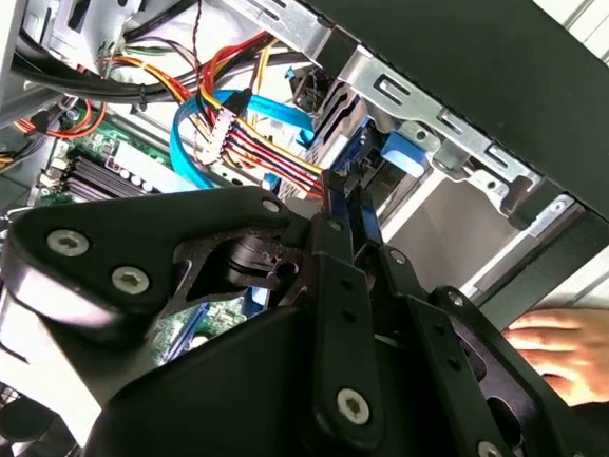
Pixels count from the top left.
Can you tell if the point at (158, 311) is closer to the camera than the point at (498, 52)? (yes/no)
yes
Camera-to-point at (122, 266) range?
7.3 cm
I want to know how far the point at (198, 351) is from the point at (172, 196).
4.0 cm
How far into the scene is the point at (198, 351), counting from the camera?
7.1 cm
